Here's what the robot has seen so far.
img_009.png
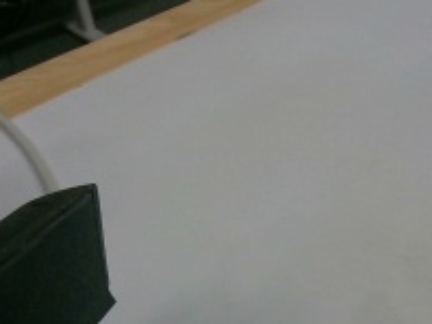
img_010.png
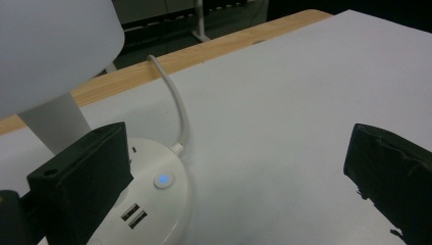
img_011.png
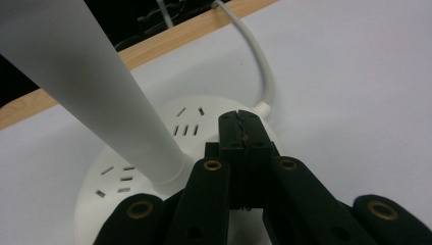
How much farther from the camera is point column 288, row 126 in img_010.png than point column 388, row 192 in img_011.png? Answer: 14.0cm
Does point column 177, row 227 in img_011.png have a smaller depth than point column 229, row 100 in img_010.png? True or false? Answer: true
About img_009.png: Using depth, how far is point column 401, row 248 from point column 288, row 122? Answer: about 13.9cm
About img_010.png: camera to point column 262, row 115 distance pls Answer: about 26.8cm
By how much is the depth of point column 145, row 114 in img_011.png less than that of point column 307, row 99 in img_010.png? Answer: 20.7cm
